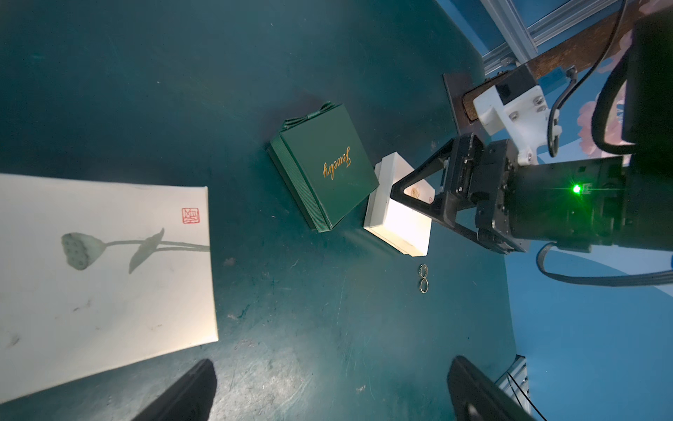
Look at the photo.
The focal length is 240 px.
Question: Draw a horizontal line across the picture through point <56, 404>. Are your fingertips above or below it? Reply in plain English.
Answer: The fingertips appear above point <56, 404> in the picture.

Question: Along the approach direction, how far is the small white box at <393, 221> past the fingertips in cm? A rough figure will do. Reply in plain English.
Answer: 16 cm forward.

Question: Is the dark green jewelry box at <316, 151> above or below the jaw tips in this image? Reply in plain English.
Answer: The dark green jewelry box at <316, 151> appears above the jaw tips in the image.

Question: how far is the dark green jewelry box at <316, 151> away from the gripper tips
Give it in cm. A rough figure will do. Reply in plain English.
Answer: 15 cm away.

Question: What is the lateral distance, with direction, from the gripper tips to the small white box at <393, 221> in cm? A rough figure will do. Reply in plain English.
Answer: Looks like 6 cm to the right.

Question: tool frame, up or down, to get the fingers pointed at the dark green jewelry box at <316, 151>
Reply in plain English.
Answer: You'd move up.

